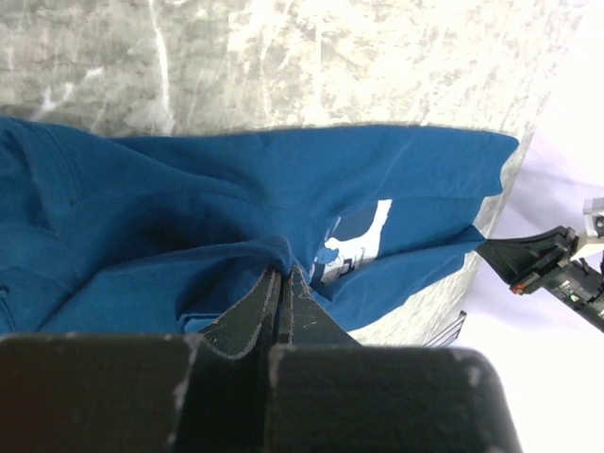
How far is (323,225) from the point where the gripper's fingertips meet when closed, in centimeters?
16.7

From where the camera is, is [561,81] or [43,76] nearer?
[43,76]

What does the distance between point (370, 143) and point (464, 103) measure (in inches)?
6.85

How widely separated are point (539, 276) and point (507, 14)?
33.1cm

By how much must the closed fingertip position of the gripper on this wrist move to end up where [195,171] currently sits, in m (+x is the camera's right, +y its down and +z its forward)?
(-0.054, -0.050, 0.061)

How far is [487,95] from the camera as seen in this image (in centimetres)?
44.0

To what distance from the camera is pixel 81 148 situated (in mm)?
156

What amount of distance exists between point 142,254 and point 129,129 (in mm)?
70

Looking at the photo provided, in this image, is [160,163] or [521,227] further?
[521,227]

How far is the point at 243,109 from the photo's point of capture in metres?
0.229

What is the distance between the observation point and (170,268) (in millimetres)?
214

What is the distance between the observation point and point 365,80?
289 millimetres

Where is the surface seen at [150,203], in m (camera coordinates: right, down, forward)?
(-0.079, -0.013, 0.194)

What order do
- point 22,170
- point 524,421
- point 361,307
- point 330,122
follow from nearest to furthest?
1. point 22,170
2. point 330,122
3. point 361,307
4. point 524,421

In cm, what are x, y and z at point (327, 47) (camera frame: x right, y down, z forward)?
(1.8, -12.4, 25.0)

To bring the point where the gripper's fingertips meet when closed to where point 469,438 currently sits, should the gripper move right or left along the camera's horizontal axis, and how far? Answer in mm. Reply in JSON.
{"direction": "right", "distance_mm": 19}

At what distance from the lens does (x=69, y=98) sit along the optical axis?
0.166 metres

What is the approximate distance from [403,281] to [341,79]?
28.3cm

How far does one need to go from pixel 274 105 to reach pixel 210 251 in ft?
0.353

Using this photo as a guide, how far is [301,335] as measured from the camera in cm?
7.9

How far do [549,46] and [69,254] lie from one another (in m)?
0.614

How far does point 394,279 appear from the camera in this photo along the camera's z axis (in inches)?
17.69

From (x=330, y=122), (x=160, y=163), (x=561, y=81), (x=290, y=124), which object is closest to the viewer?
(x=160, y=163)

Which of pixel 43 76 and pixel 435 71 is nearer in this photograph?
pixel 43 76

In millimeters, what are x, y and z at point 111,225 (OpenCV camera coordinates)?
(-97, -2, 189)

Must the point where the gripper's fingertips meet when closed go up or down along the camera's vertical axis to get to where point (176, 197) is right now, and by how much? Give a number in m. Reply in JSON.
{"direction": "up", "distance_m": 0.035}

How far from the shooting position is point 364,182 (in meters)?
0.319
